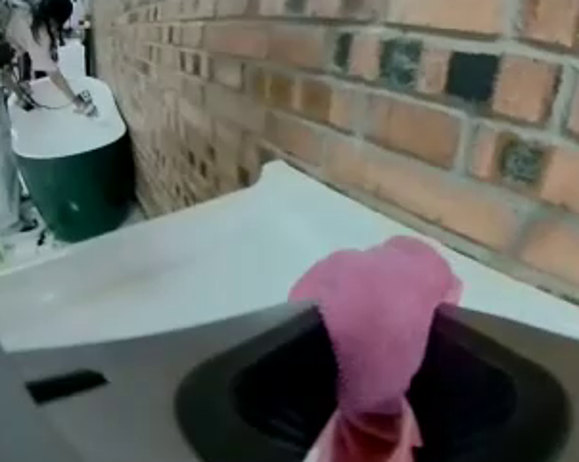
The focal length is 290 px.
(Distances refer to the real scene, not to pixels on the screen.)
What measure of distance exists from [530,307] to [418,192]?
0.155m

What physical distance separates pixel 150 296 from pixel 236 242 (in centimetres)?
11.0

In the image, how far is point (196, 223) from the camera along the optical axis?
376mm

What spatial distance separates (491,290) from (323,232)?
0.193 metres

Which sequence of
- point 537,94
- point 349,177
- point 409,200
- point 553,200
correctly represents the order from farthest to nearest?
point 349,177, point 409,200, point 553,200, point 537,94

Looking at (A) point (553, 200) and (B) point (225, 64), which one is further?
(B) point (225, 64)

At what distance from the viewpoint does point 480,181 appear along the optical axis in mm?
213

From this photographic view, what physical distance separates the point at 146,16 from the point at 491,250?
1.171 meters

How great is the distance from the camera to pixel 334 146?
0.339m

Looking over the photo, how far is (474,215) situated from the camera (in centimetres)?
23.2

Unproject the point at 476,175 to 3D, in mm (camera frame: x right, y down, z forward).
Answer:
(162, -42, 214)

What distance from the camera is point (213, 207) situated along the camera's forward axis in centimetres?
39.5

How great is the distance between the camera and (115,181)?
5.069 feet

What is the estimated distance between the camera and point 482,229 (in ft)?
0.758

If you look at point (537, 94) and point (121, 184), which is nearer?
point (537, 94)

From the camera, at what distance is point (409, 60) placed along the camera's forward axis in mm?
215

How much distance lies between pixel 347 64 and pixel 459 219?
20.4cm

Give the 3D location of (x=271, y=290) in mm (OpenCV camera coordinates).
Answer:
(-19, 60, 307)

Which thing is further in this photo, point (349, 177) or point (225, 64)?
point (225, 64)

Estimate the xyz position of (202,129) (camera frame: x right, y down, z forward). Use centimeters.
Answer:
(-20.7, -22.1, 64.9)

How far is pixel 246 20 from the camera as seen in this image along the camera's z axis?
1.269 feet

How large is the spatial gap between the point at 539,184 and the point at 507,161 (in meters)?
0.034

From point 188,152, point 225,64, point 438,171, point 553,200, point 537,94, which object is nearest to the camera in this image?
point 537,94
